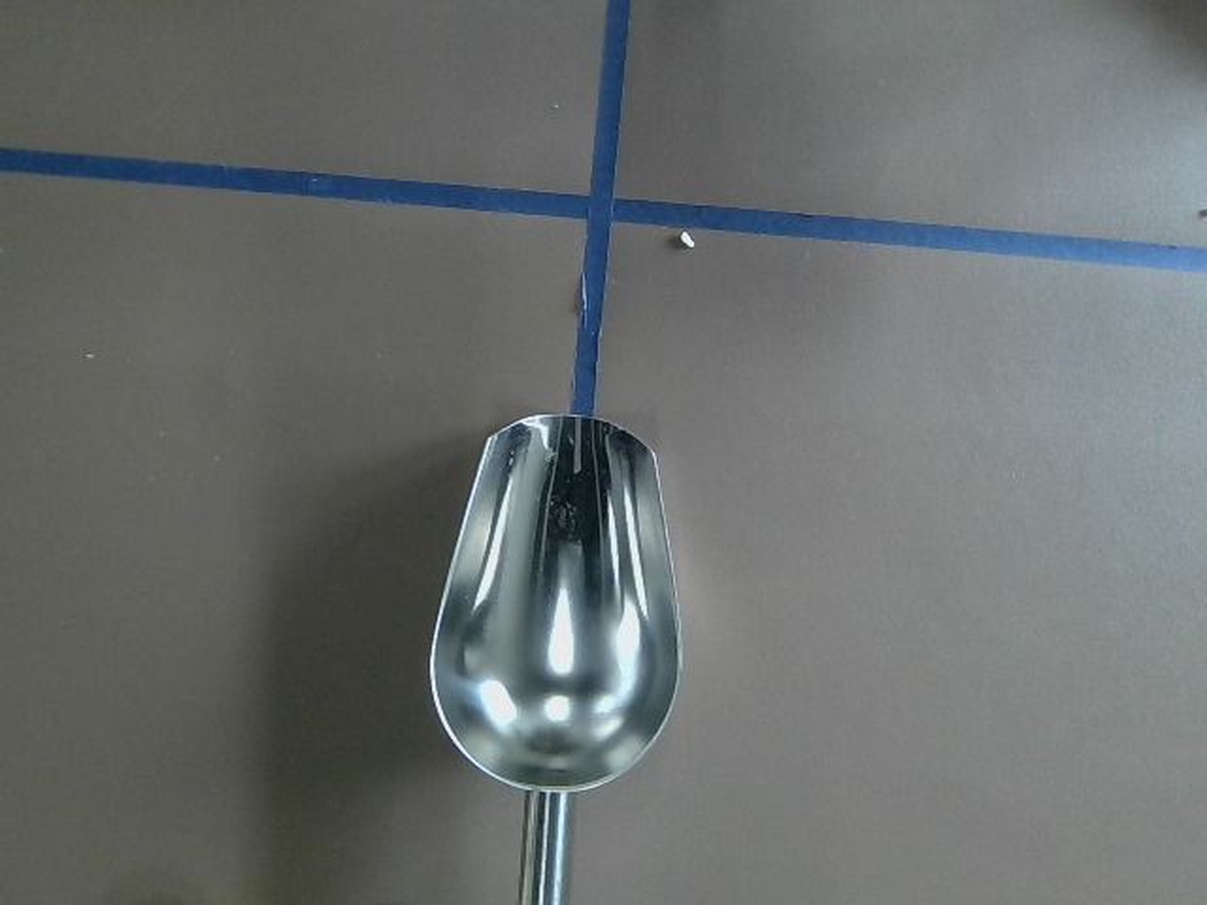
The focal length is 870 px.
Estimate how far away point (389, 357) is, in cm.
37.5
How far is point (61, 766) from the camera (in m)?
0.381
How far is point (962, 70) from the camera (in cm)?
37.0
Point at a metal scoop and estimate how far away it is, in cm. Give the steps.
Pixel: (555, 649)
Endpoints: (436, 632), (673, 688)
Span in the image = sqrt((673 - 436)^2 + (688 - 632)^2) = 244 px
Physical span: about 9.6 cm
Depth = focal length * physical span / span in the image = 870 * 9.6 / 244 = 34.2 cm
